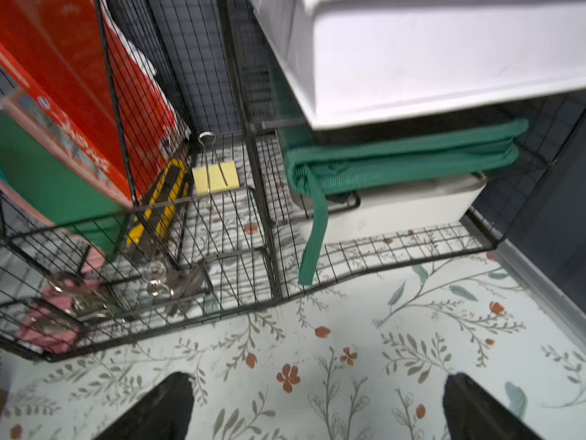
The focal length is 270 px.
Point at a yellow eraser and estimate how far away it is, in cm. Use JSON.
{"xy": [222, 173], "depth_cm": 32.9}
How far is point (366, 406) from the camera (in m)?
0.186
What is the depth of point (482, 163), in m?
0.193
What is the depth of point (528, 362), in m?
0.205
